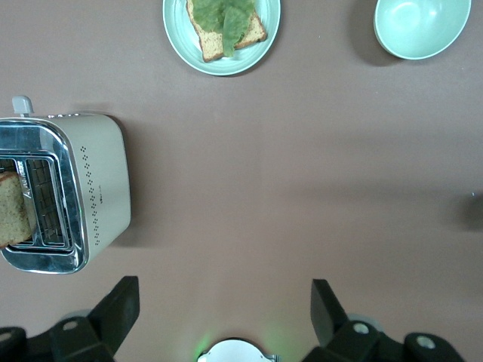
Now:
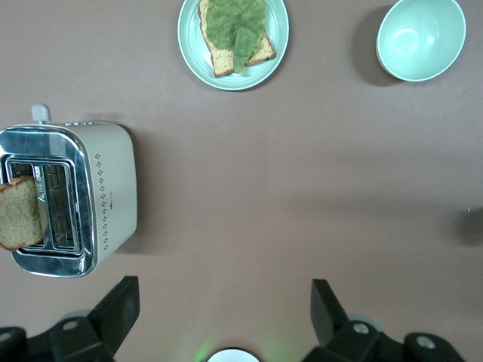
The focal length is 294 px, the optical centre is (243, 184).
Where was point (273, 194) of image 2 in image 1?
[269, 183]
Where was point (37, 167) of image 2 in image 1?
[20, 162]
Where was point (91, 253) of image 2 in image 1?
[82, 248]
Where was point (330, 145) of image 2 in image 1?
[327, 131]
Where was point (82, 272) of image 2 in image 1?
[75, 268]
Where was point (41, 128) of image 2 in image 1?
[21, 121]
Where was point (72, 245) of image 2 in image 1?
[62, 241]
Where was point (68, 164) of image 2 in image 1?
[52, 158]
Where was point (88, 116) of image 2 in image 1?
[75, 107]
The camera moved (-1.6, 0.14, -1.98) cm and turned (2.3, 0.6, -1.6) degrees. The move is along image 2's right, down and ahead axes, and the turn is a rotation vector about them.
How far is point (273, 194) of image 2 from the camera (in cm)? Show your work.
Match in image 1: (269, 183)
Lens distortion: small
Corrected for the turn = (269, 183) rotated by (-2.3, -0.6, 1.6) degrees = (266, 195)
Shift in x = 266 - 273 = -7 px, too small to triangulate
Depth by eye ≈ 60.6 cm
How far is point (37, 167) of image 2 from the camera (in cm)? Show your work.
Match in image 1: (20, 162)
Lens distortion: small
Corrected for the turn = (20, 162) rotated by (-2.3, -0.6, 1.6) degrees = (16, 167)
Shift in x = 16 - 37 = -21 px
Pixels from centre = 16 - 243 = -227 px
Depth = (focal length * move right - pixels from centre * move ahead) / shift = (294 * (-1.6) - (-227) * (-1.98)) / (-21) = (-470.4 - 449.46) / (-21) = -919.86 / (-21) = 43.8 cm
